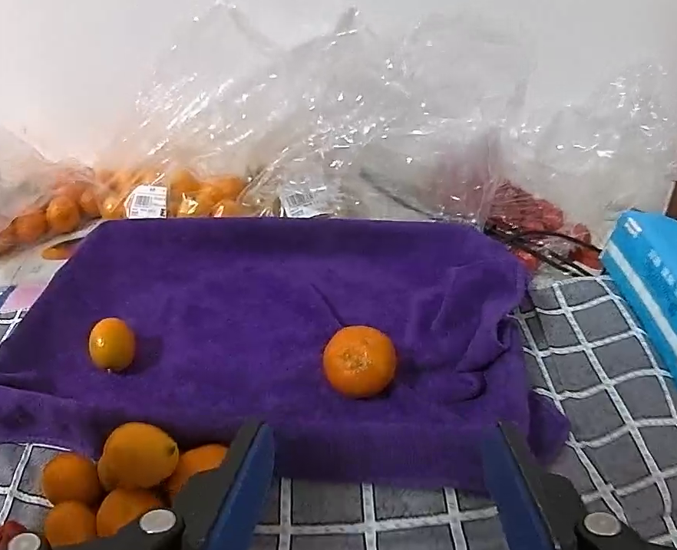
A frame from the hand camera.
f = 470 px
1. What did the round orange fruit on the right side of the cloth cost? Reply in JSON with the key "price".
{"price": "can't tell from the photo"}
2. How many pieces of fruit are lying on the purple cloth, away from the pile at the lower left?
Two pieces
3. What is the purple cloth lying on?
The purple cloth is lying on a grey and white checked cloth.
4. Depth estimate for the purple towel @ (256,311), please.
0.337 m.
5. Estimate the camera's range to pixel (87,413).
0.223 m.
